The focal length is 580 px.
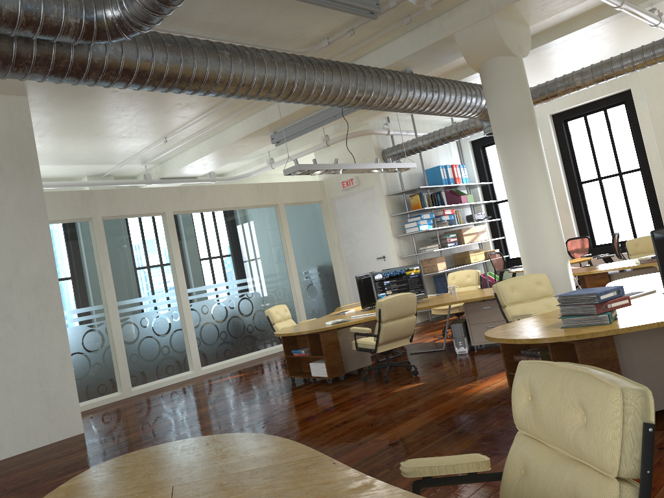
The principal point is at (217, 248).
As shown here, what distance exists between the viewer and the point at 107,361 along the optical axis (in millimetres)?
9405

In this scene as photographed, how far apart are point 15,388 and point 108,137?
192 inches

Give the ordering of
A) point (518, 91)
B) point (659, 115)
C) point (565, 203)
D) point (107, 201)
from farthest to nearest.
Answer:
1. point (565, 203)
2. point (659, 115)
3. point (107, 201)
4. point (518, 91)

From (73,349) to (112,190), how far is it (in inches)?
109

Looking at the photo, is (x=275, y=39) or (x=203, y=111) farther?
(x=203, y=111)

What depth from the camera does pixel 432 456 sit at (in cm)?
418

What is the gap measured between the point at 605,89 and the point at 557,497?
43.0 feet

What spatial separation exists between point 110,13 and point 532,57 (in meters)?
8.88

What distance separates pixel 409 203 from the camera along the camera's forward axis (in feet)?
41.6

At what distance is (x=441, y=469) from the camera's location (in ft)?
7.14

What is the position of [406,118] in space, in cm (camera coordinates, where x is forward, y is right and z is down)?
(1290, 426, -292)

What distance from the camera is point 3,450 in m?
6.68

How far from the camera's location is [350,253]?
13029 millimetres

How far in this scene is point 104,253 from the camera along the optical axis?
379 inches

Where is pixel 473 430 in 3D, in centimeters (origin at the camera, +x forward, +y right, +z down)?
(459, 204, 145)

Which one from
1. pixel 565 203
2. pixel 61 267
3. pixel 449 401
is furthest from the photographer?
pixel 565 203

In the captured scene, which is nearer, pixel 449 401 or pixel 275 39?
pixel 449 401

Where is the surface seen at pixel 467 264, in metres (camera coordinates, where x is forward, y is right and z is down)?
(12.94, 5.63, 0.34)

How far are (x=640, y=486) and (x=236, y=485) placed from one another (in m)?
1.26

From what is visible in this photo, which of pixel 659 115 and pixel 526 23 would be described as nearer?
pixel 526 23

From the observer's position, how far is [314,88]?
20.3 feet

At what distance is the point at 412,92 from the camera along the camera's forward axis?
734 centimetres

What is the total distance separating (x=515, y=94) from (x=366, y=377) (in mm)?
3998
